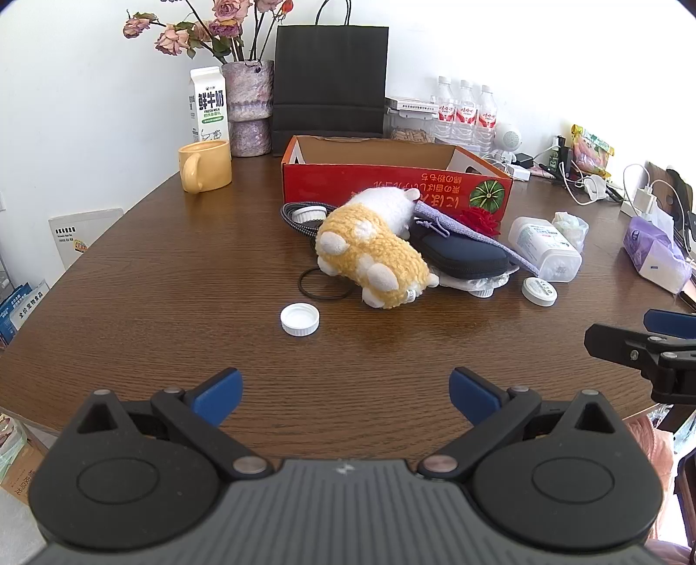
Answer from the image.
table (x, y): x=152, y=261
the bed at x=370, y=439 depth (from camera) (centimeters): Not in this picture
